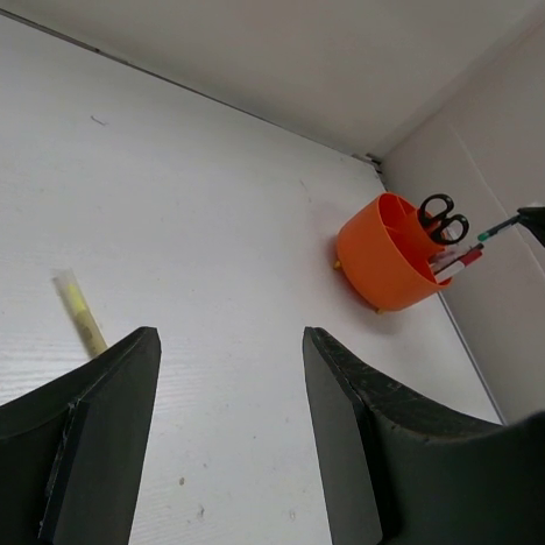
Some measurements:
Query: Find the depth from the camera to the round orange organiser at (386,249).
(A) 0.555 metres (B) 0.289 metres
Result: A
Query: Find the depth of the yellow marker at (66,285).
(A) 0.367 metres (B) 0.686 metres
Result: A
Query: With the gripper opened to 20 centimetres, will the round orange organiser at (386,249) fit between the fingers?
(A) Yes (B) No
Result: A
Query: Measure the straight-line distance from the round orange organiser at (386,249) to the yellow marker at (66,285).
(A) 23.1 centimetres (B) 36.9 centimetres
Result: B
